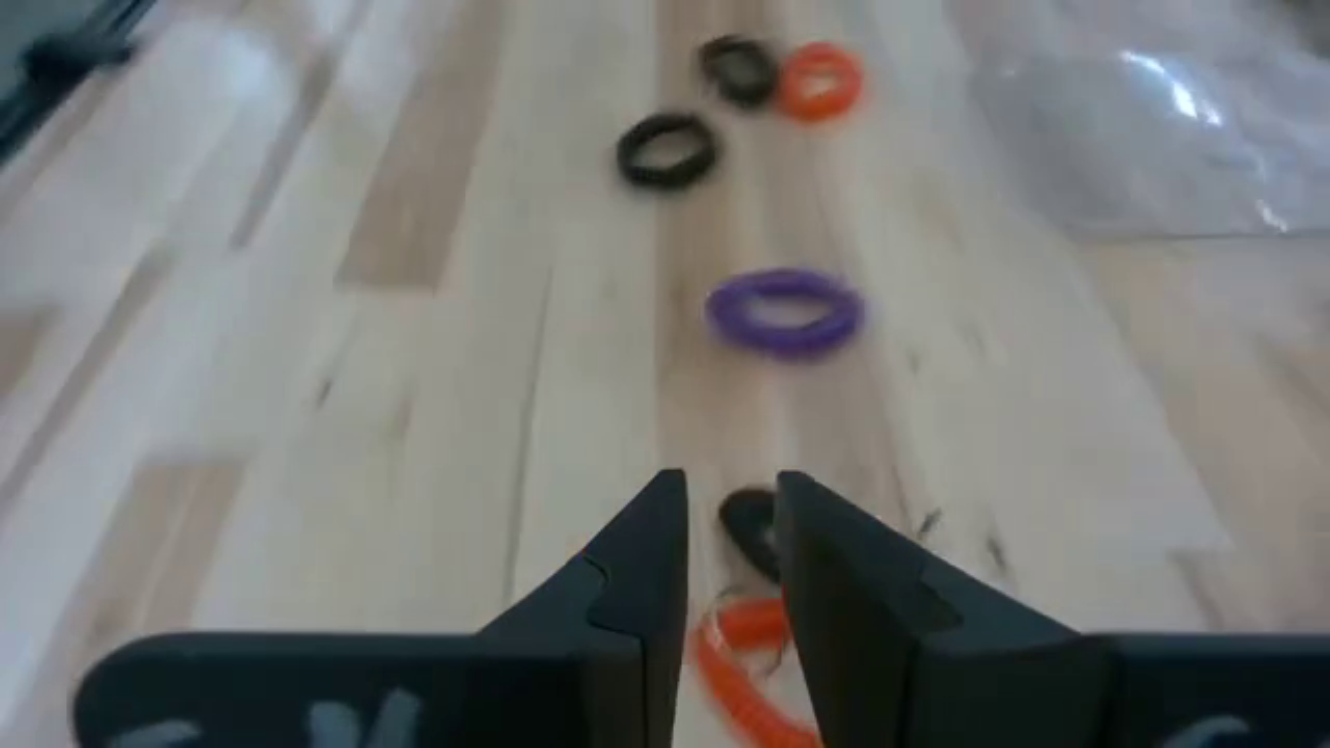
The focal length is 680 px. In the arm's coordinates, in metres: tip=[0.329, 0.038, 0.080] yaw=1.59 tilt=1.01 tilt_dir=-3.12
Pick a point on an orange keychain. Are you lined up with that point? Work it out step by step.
Orange keychain: pixel (819, 61)
Where the gripper would land if it went straight down: (707, 660)
Offset right in the image: about 0.066 m
Offset up in the image: about 0.299 m
Image right, in the arm's axes = (cos(yaw), sin(yaw)) = (cos(1.59), sin(1.59)) = (-0.019, 1.000)
Image up, in the arm's axes = (-sin(yaw), cos(yaw)) = (-1.000, -0.019)
Move = offset right * image right + offset up * image up = 0.066 * (-0.019, 1.000) + 0.299 * (-1.000, -0.019) = (-0.300, 0.060) m
Goal = tip + move = (0.329, 0.038) + (-0.300, 0.060) = (0.029, 0.098) m
Distance to move = sqrt((-0.300)^2 + 0.060^2) = 0.306 m
Lined up (within 0.02 m)? 0.306 >= 0.02, so no
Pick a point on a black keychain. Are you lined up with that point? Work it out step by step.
Black keychain: pixel (661, 177)
Where the gripper would land if it went straight down: (707, 660)
Offset right in the image: about -0.016 m
Offset up in the image: about 0.206 m
Image right, in the arm's axes = (cos(yaw), sin(yaw)) = (cos(1.59), sin(1.59)) = (-0.019, 1.000)
Image up, in the arm's axes = (-sin(yaw), cos(yaw)) = (-1.000, -0.019)
Move = offset right * image right + offset up * image up = -0.016 * (-0.019, 1.000) + 0.206 * (-1.000, -0.019) = (-0.206, -0.020) m
Goal = tip + move = (0.329, 0.038) + (-0.206, -0.020) = (0.123, 0.018) m
Distance to move = sqrt((-0.206)^2 + (-0.020)^2) = 0.207 m
Lined up (within 0.02 m)? 0.207 >= 0.02, so no
